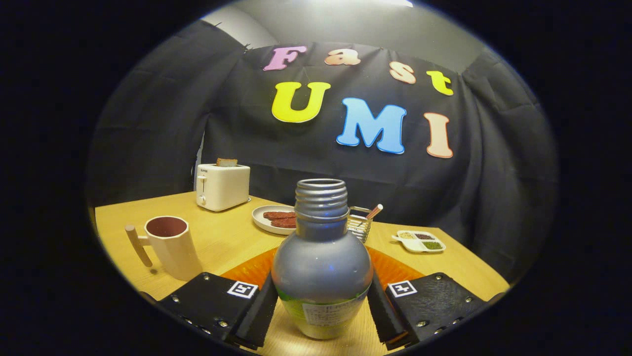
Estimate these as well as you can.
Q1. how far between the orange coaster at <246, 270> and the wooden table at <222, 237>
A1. 29.5 centimetres

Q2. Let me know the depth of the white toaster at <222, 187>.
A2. 46.2 centimetres

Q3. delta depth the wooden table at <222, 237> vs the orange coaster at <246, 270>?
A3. 22.3 centimetres

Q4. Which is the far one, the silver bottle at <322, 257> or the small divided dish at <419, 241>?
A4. the small divided dish

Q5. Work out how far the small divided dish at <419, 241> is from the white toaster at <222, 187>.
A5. 66.4 centimetres

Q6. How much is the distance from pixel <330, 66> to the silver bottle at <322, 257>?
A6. 102.7 centimetres

